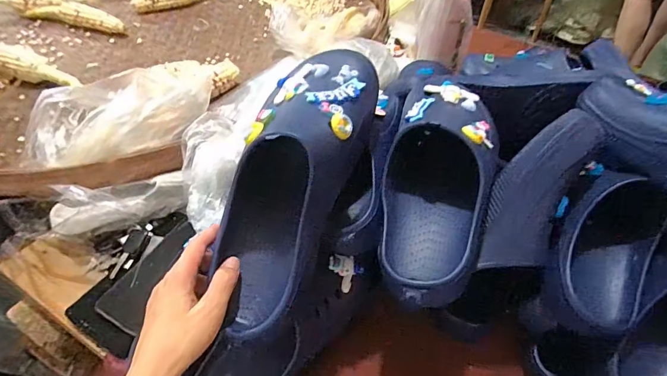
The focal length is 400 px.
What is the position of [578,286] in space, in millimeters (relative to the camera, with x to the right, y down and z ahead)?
(282, 113, 466)

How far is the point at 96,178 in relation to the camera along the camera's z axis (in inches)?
23.27

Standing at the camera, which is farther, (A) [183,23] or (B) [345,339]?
(A) [183,23]

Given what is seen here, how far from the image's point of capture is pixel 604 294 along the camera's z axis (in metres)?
0.444

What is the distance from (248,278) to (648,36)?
2755 mm

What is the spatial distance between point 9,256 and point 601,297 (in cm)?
77.4

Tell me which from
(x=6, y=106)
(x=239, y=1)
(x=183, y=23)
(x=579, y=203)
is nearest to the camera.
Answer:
(x=579, y=203)

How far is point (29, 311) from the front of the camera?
0.567 metres

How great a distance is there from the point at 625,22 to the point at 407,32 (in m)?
1.811

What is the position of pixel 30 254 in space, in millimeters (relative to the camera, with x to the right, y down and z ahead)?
(-440, 97, 586)

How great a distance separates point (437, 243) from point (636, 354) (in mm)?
262

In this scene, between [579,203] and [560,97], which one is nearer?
[579,203]

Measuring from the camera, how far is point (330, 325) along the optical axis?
51.2 cm

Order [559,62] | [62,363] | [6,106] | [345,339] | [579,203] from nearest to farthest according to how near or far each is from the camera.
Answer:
[579,203] < [345,339] < [62,363] < [559,62] < [6,106]

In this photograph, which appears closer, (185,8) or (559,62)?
(559,62)

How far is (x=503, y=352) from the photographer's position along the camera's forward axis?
1.601 ft

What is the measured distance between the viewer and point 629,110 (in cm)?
46.2

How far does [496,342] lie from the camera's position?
0.491 m

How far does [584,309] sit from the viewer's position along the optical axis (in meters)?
0.448

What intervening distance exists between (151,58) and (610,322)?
0.973 metres

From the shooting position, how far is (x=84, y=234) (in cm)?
60.0

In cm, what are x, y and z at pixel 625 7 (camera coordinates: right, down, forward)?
(147.3, -90.9, 203.4)

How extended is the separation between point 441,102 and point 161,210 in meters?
0.430
